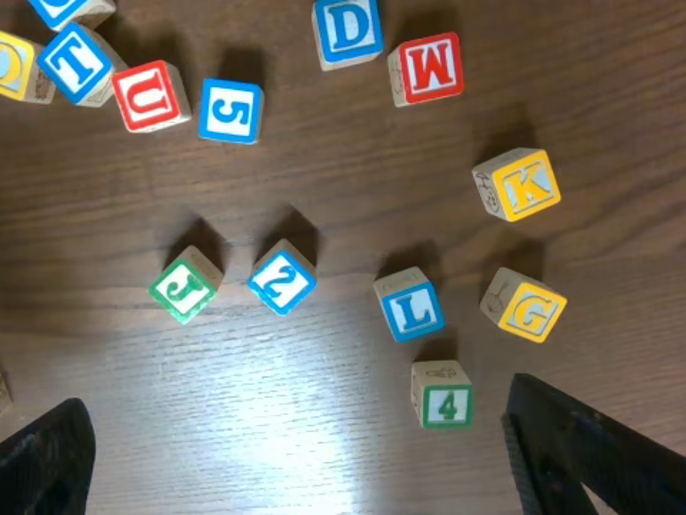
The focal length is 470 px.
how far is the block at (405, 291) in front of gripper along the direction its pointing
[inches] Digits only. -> 6.3
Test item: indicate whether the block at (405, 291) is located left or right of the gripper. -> right
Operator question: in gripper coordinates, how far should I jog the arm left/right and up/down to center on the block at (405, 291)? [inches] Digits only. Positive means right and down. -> (2.7, 2.2)
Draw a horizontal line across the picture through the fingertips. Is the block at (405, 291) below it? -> no
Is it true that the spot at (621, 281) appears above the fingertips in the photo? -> yes
